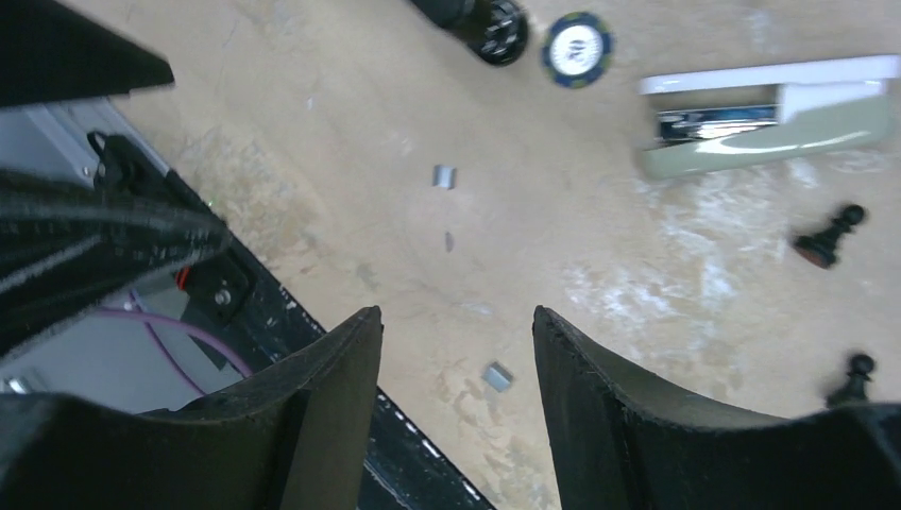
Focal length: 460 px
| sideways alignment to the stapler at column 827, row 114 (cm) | right: 17 |
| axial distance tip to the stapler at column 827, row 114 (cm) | 10 |
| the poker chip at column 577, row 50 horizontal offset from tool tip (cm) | right: 7 |
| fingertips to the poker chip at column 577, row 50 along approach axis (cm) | 18 |
